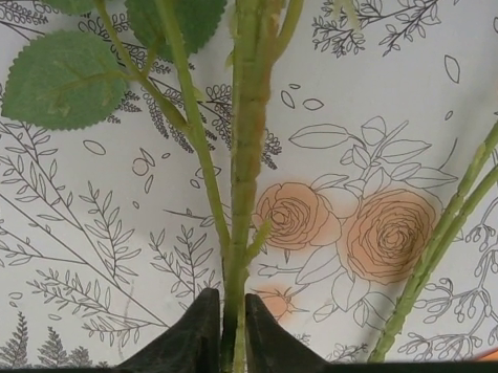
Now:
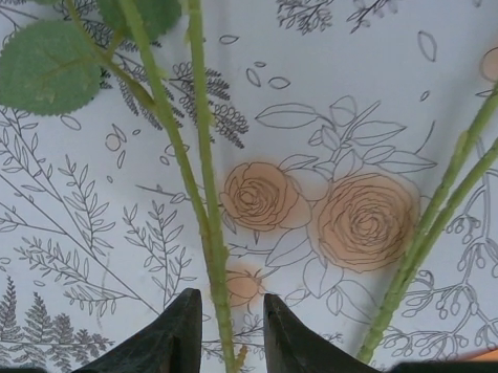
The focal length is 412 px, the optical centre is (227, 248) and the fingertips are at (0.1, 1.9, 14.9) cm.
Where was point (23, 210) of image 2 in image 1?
[38, 240]
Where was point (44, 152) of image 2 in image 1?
[64, 179]
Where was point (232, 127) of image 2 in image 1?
[265, 148]
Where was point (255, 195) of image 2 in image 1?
[286, 215]
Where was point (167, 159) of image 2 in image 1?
[197, 182]
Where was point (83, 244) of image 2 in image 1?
[105, 273]
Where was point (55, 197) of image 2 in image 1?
[74, 226]
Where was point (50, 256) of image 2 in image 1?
[68, 287]
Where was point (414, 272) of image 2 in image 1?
[427, 278]
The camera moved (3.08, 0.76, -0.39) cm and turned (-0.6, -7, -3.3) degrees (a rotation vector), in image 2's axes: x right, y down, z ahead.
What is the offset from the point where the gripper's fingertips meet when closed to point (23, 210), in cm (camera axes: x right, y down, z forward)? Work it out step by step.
Same point in image 1: (38, 240)
Lens distortion: small
Without the rotation = (38, 240) rotated by (0.6, 7, 3.3) degrees = (97, 227)
Parallax in x = 97 - 23 = 74 px
Pixels from centre = 97 - 227 = -130 px
Depth = (focal length × move right - pixels from centre × move ahead) / parallax = (412 × 3.08 - (-130) × (-0.39)) / 74 = (1268.96 - 50.7) / 74 = 1218.26 / 74 = 16.5 cm
Right of the camera = (x - centre x) × depth / focal length = (23 - 227) × 16.5 / 412 = -8.2 cm
Down from the camera = (y - centre y) × depth / focal length = (210 - 248) × 16.5 / 412 = -1.5 cm
Offset = (right, down, depth) - fingertips = (-8.2, -1.5, 16.5) - (0.1, 1.9, 14.9) = (-8.3, -3.4, 1.6) cm
Would the fingertips close on that exact spot? no
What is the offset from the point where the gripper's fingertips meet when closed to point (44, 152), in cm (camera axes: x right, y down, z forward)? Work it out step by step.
Same point in image 1: (64, 179)
Lens distortion: small
Without the rotation = (64, 179) rotated by (0.6, 7, 3.3) degrees = (124, 170)
Parallax in x = 124 - 44 = 80 px
Pixels from centre = 124 - 227 = -103 px
Depth = (focal length × move right - pixels from centre × move ahead) / parallax = (412 × 3.08 - (-103) × (-0.39)) / 80 = (1268.96 - 40.17) / 80 = 1228.79 / 80 = 15.4 cm
Right of the camera = (x - centre x) × depth / focal length = (44 - 227) × 15.4 / 412 = -6.8 cm
Down from the camera = (y - centre y) × depth / focal length = (152 - 248) × 15.4 / 412 = -3.6 cm
Offset = (right, down, depth) - fingertips = (-6.8, -3.6, 15.4) - (0.1, 1.9, 14.9) = (-6.9, -5.5, 0.5) cm
Would the fingertips close on that exact spot? no
